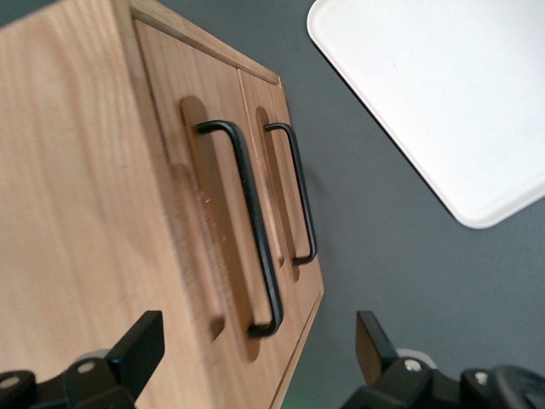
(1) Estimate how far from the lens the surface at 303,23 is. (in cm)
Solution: 46.2 cm.
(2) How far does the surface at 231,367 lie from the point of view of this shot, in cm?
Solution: 22.8 cm.
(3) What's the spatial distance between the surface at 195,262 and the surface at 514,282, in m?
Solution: 0.455 m.
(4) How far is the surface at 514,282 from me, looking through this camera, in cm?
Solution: 44.8 cm.
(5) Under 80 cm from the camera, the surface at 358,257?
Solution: Yes.
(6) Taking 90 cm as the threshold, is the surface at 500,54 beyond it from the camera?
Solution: No.
